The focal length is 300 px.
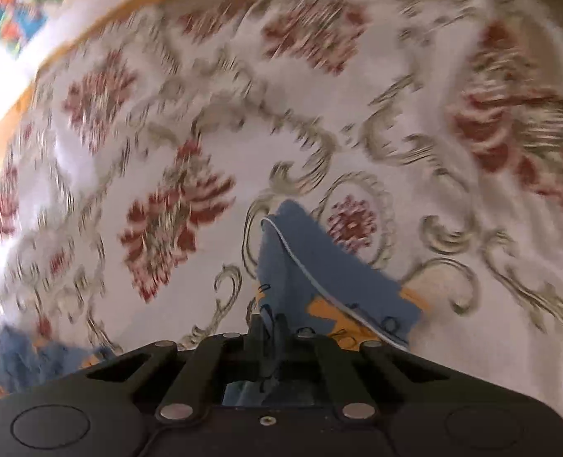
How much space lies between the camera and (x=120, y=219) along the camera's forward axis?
366 millimetres

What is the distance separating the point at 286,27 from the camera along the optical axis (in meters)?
0.330

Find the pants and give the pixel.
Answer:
[306,268]

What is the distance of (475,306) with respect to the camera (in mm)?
160

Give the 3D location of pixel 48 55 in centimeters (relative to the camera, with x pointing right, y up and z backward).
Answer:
(-68.9, 54.2, -62.4)

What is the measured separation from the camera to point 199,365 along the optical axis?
0.070 m

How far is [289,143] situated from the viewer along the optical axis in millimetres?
313

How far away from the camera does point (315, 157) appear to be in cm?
28.5

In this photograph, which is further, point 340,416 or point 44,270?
point 44,270

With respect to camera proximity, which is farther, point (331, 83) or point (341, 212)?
point (331, 83)

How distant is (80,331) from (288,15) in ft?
1.556

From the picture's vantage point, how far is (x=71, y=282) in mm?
340

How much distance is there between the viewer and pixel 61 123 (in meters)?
0.421

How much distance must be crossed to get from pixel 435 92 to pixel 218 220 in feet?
0.772

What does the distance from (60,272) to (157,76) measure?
1.072 ft

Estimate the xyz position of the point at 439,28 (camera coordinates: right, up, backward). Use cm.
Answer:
(14.8, 18.8, -21.7)

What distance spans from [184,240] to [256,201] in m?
0.082

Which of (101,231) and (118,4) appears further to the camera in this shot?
(118,4)
